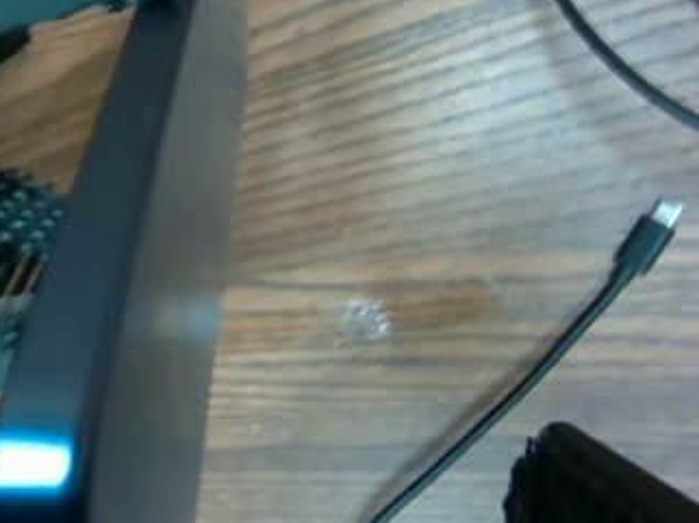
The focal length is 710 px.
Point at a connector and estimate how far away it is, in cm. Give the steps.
Pixel: (652, 233)
Endpoints: (628, 269), (673, 201)
Size in the image = √((673 − 628)² + (269 − 201)²) = 82 px
Actual size ≈ 3.0 cm
Depth = focal length × actual size ÷ size in the image = 710 × 3.0 ÷ 82 = 26.0 cm
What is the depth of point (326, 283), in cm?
29.6
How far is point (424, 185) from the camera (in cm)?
28.5
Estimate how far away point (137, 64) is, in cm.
9.0
